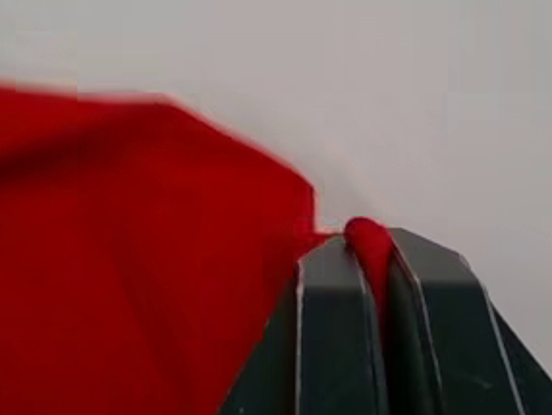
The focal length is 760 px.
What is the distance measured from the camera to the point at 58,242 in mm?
140

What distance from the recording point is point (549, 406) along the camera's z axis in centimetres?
6.3

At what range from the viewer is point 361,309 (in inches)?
2.82

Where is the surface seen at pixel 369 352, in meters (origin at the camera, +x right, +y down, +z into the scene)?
(0.008, 0.013, 0.068)

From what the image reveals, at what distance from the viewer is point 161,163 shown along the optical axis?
14.6 cm

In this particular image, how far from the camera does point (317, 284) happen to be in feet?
0.251

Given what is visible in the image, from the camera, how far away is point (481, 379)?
6.3cm

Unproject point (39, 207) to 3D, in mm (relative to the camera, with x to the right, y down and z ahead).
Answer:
(-44, 0, 145)

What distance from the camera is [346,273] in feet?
0.261

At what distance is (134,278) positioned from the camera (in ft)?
0.433

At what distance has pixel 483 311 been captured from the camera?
0.070 metres

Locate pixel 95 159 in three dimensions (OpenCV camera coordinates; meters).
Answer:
(-0.034, -0.009, 0.148)
